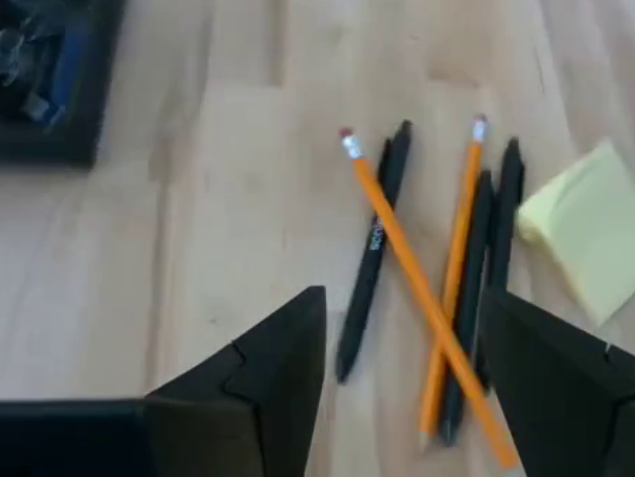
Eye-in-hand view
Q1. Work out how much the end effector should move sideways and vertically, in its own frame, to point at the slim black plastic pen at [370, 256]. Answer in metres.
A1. 0.007 to the left / 0.041 down

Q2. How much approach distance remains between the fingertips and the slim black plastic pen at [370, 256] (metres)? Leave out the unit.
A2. 0.122

